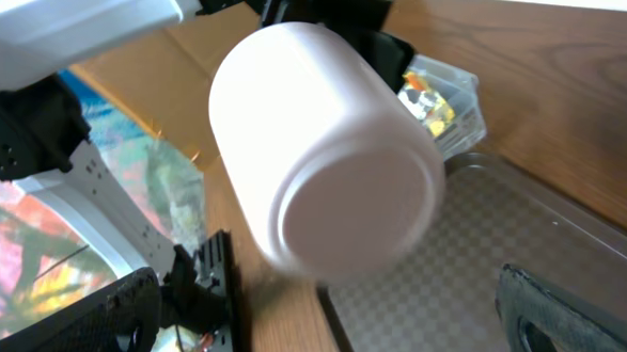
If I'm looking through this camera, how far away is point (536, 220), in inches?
14.6 in
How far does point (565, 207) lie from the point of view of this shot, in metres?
0.358 m
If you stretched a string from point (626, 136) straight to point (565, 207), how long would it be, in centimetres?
11.1 cm
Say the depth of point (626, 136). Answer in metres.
0.371 m
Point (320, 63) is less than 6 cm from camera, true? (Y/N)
N
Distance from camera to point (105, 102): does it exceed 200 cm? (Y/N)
N
